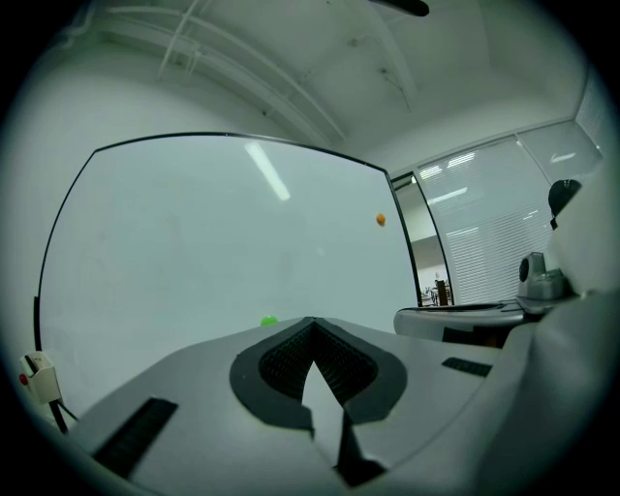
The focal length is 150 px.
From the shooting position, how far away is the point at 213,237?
23.6 centimetres

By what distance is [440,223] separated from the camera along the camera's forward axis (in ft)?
3.327

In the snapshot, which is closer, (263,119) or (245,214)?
(245,214)

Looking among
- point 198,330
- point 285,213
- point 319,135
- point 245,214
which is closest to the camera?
point 198,330

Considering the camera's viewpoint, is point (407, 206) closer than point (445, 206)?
No

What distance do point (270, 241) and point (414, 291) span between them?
1.271 ft

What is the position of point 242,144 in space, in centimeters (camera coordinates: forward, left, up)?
(32.5, 18.6, 27.4)

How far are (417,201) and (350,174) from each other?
5.807ft

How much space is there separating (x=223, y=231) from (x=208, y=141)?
284mm

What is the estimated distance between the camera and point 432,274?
63.19 inches

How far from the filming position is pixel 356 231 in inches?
13.56

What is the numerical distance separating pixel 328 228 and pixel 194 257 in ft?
0.889

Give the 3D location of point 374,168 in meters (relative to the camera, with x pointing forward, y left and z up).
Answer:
(0.471, -0.226, 0.287)

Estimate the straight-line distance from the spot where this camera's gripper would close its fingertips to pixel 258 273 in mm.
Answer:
168

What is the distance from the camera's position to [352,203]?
369mm

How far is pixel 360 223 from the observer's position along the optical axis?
35.7 cm

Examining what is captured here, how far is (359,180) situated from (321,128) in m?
2.022

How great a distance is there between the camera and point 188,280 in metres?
0.199

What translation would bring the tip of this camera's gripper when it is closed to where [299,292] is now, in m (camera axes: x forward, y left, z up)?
(0.146, 0.030, -0.028)

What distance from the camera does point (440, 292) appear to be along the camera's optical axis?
4.781ft

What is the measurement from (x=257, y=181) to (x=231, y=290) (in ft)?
0.768

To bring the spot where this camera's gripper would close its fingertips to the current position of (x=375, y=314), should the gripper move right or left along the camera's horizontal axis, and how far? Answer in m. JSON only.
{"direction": "right", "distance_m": 0.130}

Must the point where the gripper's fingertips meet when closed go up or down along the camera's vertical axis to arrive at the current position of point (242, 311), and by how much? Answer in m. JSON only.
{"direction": "down", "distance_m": 0.053}

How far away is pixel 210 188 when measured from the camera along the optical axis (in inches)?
10.28

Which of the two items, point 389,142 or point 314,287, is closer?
point 314,287

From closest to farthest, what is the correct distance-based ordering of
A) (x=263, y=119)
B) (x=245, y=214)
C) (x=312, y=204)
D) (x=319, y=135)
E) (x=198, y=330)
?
(x=198, y=330), (x=245, y=214), (x=312, y=204), (x=263, y=119), (x=319, y=135)

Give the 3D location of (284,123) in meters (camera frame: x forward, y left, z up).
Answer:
(1.645, 0.381, 1.700)
